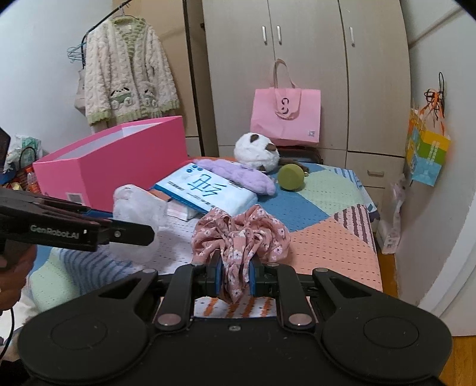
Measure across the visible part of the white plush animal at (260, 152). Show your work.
True size ~ 8.3 cm
Endpoints: (236, 143), (278, 159)
Size in pixels = sqrt((278 - 236)**2 + (159 - 143)**2) = 45 px
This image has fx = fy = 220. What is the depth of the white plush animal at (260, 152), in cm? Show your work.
Depth = focal length * true size / size in pixels = 220 * 8.3 / 45 = 40.6 cm
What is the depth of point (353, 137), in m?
0.952
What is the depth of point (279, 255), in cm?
14.9
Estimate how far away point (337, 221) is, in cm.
25.8
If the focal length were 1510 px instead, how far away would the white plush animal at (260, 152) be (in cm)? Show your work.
Depth = focal length * true size / size in pixels = 1510 * 8.3 / 45 = 278.5 cm
